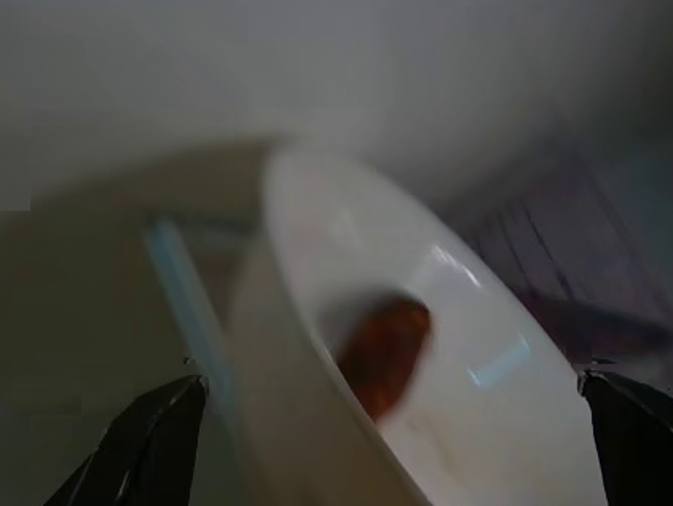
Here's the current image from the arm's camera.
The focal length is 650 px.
The camera's distance to the point at x=464, y=385 comes out to 254 millimeters.
The point at x=359, y=296 lies at a distance from the point at x=174, y=385 of about 133 millimeters.
The estimated depth of the point at x=461, y=426 from the camera is 244 millimeters.
The distance from the camera to the point at x=423, y=447 is 230 millimeters.
The distance from the camera to the point at x=359, y=296 is 227 millimeters.
